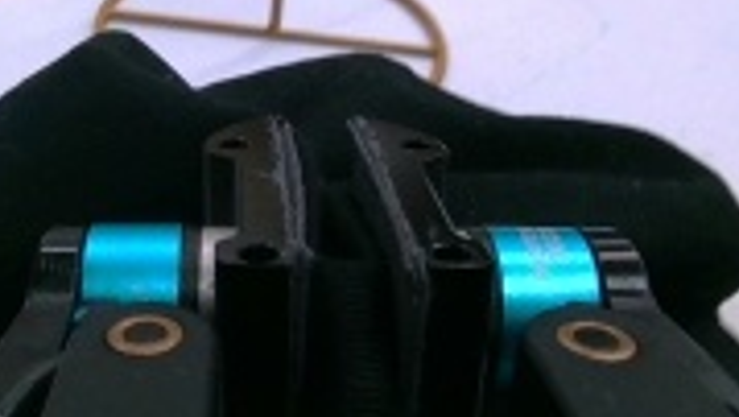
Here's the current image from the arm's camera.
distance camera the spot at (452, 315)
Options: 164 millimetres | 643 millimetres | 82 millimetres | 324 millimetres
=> 82 millimetres
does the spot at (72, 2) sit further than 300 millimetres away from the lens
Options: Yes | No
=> Yes
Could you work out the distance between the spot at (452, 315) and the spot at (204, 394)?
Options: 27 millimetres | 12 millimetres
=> 27 millimetres
